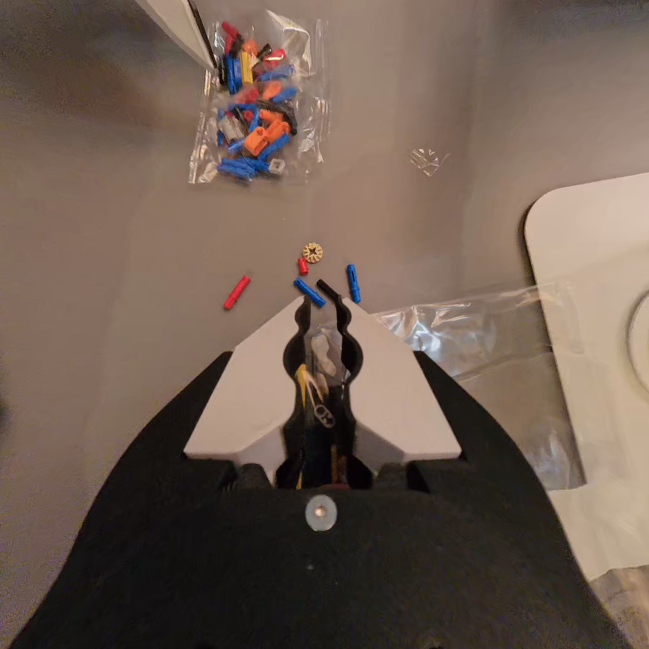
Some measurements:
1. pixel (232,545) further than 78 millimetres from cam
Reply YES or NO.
NO.
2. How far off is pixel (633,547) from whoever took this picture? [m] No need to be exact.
Approx. 0.16 metres.
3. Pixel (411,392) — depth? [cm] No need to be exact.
Approx. 8 centimetres.
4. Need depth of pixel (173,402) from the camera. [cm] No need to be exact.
Approx. 8 centimetres.
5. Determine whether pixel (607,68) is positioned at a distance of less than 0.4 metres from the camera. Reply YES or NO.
YES.
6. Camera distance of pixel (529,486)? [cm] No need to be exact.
Approx. 6 centimetres.
